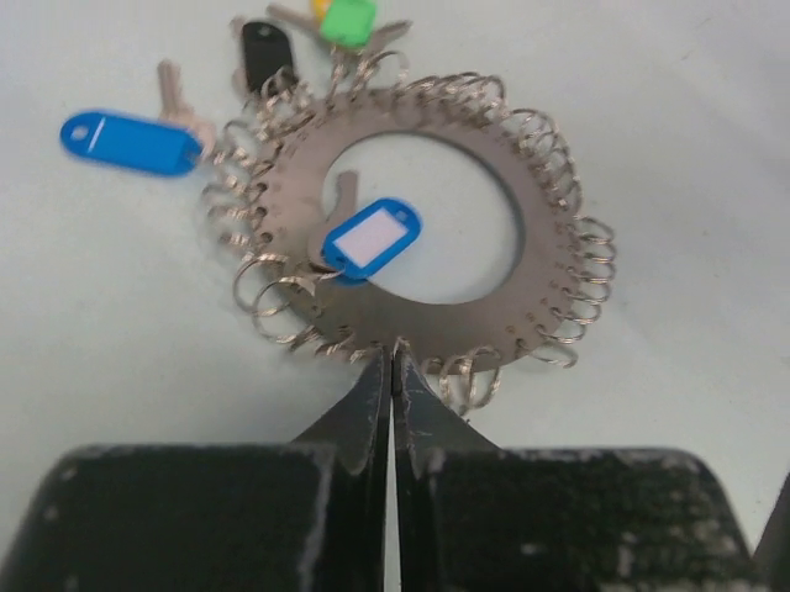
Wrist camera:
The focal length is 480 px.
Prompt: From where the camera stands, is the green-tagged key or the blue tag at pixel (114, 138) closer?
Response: The blue tag.

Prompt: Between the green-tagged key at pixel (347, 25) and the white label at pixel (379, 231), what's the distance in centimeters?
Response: 12.1 centimetres.

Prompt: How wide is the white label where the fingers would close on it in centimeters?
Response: 1.5 centimetres.

